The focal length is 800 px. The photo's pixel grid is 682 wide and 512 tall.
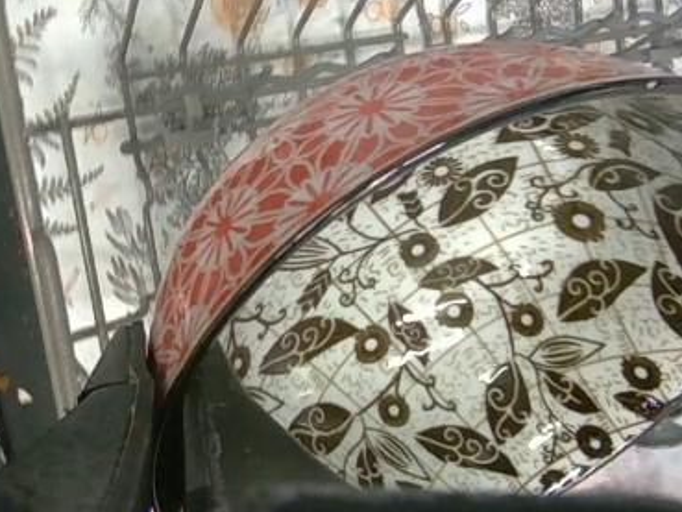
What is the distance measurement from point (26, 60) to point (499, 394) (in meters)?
0.24

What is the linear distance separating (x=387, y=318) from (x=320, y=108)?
7.5 cm

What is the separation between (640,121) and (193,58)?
0.25m

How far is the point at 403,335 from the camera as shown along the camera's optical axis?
194 mm

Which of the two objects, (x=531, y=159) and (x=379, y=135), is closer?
(x=379, y=135)

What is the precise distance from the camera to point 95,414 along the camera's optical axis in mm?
93

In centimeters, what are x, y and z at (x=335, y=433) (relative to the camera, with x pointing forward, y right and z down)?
(18.7, -0.2, 4.0)

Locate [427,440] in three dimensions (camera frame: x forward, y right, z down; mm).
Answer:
(191, 19, 42)

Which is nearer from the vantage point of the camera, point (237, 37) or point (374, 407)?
point (374, 407)

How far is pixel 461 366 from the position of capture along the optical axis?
19.5cm

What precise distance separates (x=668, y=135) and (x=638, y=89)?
0.04m

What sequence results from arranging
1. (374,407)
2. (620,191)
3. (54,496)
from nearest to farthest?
(54,496) → (620,191) → (374,407)

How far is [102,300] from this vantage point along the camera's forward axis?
356 millimetres

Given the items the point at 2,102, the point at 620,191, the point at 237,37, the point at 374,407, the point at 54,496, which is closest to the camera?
the point at 54,496

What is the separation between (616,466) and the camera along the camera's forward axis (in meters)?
0.53

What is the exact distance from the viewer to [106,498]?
0.07 m

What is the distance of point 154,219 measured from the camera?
0.36 meters

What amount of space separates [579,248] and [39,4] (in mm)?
252

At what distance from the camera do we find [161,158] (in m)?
0.36

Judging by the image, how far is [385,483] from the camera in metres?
0.19

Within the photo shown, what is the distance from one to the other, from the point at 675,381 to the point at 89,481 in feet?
0.46

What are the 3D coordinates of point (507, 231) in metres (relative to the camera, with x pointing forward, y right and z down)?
(0.185, 0.035, -0.005)

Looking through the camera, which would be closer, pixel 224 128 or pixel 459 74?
pixel 459 74
